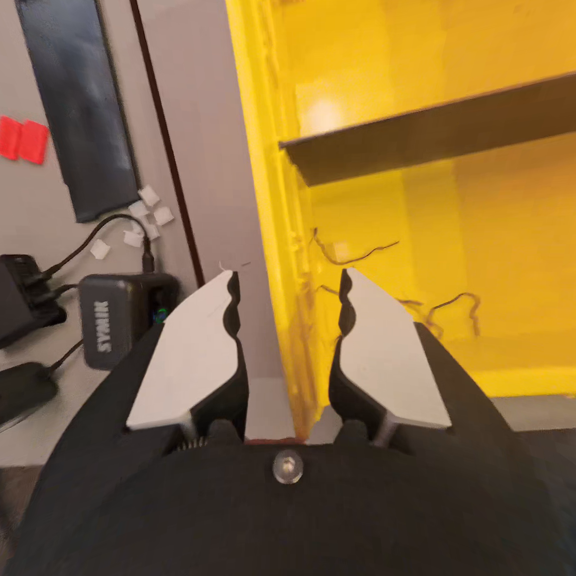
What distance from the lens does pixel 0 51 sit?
240 millimetres

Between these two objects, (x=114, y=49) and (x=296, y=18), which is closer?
(x=296, y=18)

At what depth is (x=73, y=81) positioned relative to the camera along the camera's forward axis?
230 mm

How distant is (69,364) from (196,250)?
19.3 centimetres

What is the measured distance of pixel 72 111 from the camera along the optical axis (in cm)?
23.3

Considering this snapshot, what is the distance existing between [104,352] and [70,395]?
0.149 m

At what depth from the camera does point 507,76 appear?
0.164 metres

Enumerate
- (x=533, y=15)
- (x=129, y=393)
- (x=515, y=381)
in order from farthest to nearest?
(x=533, y=15), (x=515, y=381), (x=129, y=393)

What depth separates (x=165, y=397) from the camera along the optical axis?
6.5cm

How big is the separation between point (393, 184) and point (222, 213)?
0.444 feet

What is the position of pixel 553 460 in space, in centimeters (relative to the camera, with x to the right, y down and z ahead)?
(22.3, 14.5, 20.7)

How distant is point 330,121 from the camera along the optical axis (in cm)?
18.7

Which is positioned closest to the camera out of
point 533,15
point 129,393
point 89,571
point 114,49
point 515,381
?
point 89,571

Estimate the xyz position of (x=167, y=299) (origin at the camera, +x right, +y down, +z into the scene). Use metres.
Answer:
(-0.106, 0.011, 0.221)

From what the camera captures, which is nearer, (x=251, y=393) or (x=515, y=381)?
(x=515, y=381)

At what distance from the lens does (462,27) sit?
0.166 m

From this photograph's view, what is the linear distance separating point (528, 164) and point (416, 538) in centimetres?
22.6

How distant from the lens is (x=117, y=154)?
22.9cm

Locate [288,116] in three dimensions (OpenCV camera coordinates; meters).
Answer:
(0.000, -0.106, 0.156)

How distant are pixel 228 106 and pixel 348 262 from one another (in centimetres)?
15.6

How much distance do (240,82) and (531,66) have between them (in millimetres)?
192

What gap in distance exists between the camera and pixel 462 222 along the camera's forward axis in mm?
178
